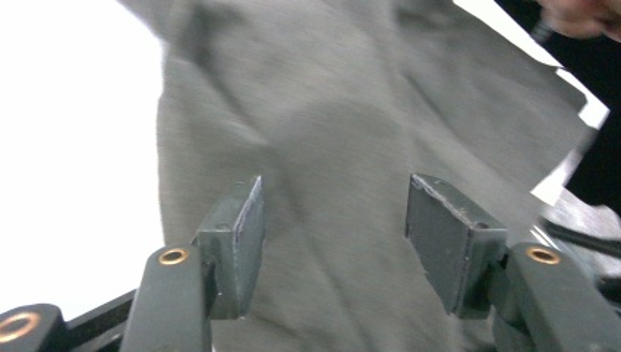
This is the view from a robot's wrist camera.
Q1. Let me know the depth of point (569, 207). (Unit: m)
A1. 1.287 metres

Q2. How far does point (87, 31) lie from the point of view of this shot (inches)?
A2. 8.4 inches

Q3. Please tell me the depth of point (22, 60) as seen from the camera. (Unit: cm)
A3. 19.2 centimetres

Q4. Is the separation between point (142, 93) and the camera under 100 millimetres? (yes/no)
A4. no

